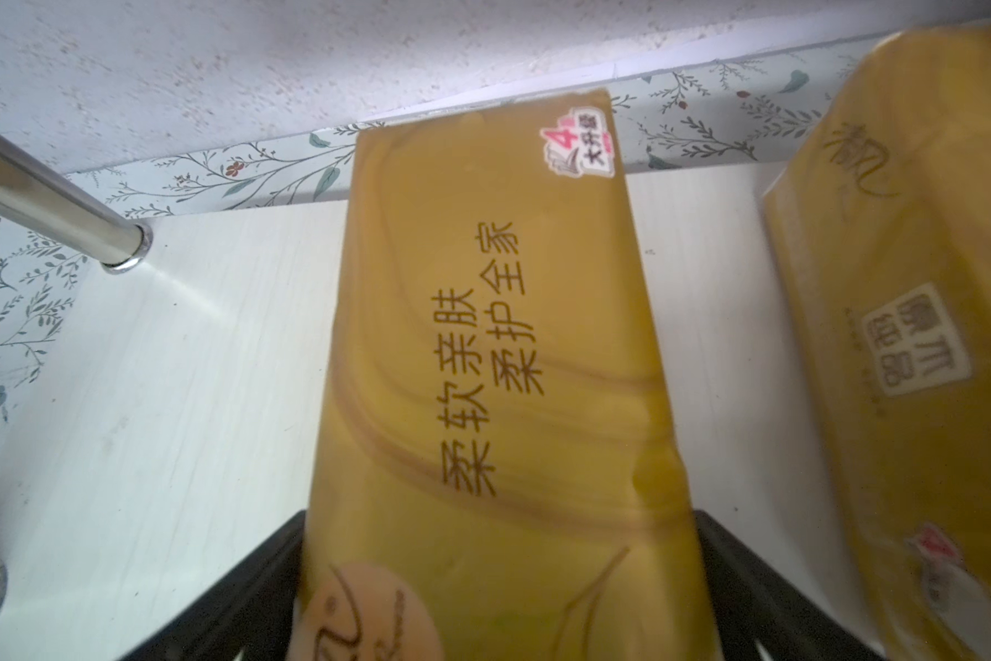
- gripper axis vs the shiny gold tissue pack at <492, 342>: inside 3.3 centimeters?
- Nope.
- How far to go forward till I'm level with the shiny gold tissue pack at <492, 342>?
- 0.011 meters.
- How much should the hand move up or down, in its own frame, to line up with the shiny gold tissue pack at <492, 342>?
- 0.047 meters up.
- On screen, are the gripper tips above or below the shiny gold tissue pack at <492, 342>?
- Below.
